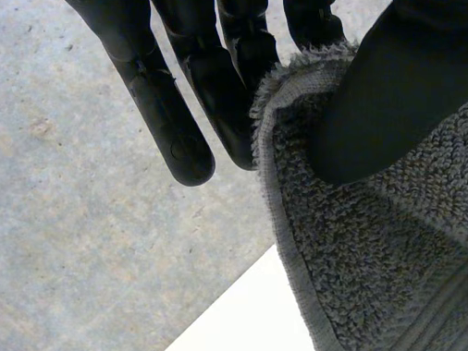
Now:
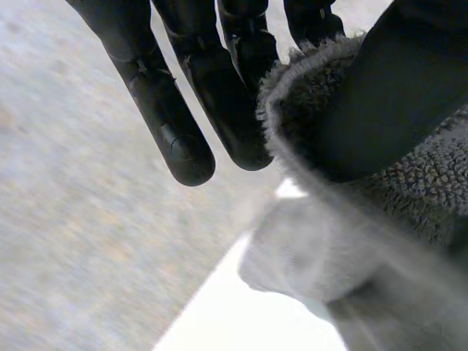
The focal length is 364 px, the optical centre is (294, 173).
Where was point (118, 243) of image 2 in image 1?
[127, 263]
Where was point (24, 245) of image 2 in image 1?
[38, 252]
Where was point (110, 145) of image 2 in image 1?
[136, 168]
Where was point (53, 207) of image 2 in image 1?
[72, 219]
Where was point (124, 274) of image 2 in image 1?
[126, 294]
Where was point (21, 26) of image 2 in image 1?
[77, 48]
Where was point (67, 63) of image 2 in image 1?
[111, 87]
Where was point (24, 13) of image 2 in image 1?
[82, 37]
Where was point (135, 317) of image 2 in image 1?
[129, 337]
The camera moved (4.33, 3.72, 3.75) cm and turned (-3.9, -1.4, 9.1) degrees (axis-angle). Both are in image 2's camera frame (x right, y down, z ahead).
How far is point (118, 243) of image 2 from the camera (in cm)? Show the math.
Same point in image 1: (127, 263)
Lens distortion: small
Corrected for the turn = (127, 263) rotated by (3.9, 1.4, -9.1) degrees = (154, 260)
Disparity in x = 154 - 118 = 36 px
Pixels from centre = 154 - 294 = -140 px
Depth = (focal length · move right - pixels from centre · move ahead) / disparity = (364 · 4.33 - (-140) · 3.75) / 36 = (1576.12 - (-525)) / 36 = 2101.12 / 36 = 58.4 cm
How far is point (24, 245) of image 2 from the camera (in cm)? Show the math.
Same point in image 1: (38, 252)
Lens distortion: small
Corrected for the turn = (38, 252) rotated by (3.9, 1.4, -9.1) degrees = (68, 263)
Disparity in x = 68 - 24 = 44 px
Pixels from centre = 68 - 294 = -226 px
Depth = (focal length · move right - pixels from centre · move ahead) / disparity = (364 · 4.33 - (-226) · 3.75) / 44 = (1576.12 - (-847.5)) / 44 = 2423.62 / 44 = 55.1 cm
